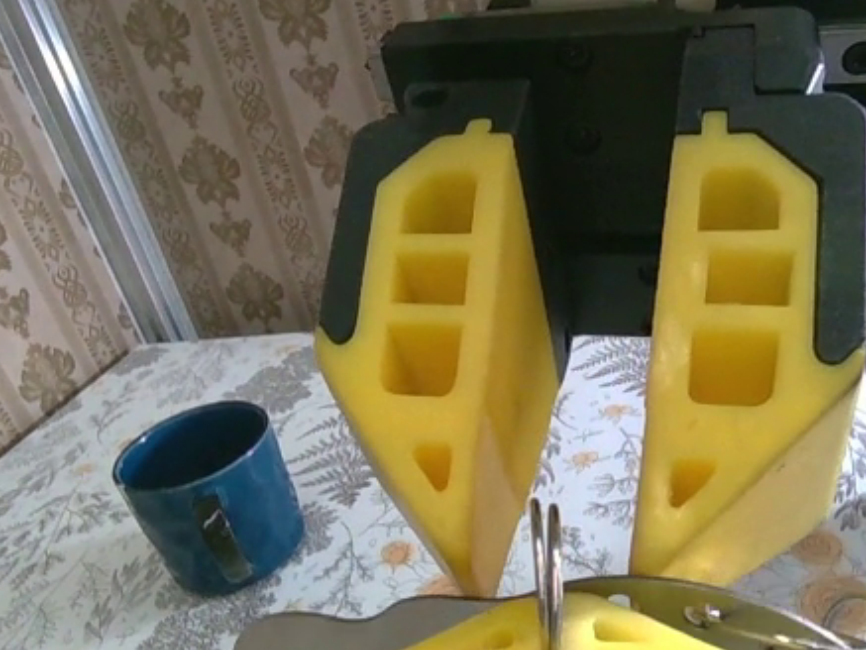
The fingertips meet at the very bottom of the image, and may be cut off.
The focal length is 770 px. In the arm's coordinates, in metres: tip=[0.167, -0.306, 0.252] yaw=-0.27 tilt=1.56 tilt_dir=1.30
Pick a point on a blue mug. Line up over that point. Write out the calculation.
Blue mug: at (238, 532)
Going straight down, the gripper lands: below the picture
Gap right in the picture ≈ -0.211 m
Gap up in the picture ≈ 0.271 m
Picture right, in the arm's axes = (cos(yaw), sin(yaw)) = (cos(-0.27), sin(-0.27)) = (0.964, -0.267)
Picture up, in the arm's axes = (-sin(yaw), cos(yaw)) = (0.267, 0.964)
Move = gap right · picture right + gap up · picture up = -0.211 · (0.964, -0.267) + 0.271 · (0.267, 0.964) = (-0.131, 0.318) m
Goal = tip + move = (0.167, -0.306) + (-0.131, 0.318) = (0.036, 0.012) m
Length of the move = √((-0.131)² + 0.318²) = 0.344 m
Lined up before the move (within 0.02 m)? 0.344 ≥ 0.02, so no
